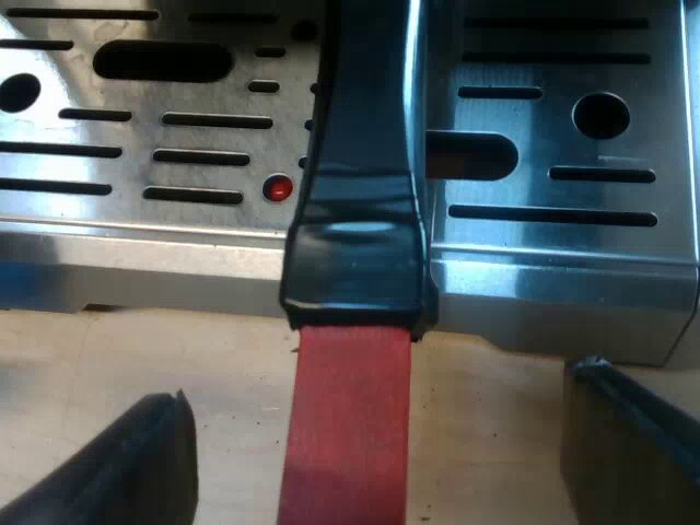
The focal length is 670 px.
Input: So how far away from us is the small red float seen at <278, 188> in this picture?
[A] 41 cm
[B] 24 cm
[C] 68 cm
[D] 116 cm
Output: B
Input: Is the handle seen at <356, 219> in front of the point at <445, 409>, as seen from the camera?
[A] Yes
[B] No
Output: A
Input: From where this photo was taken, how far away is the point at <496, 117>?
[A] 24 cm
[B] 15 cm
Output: A
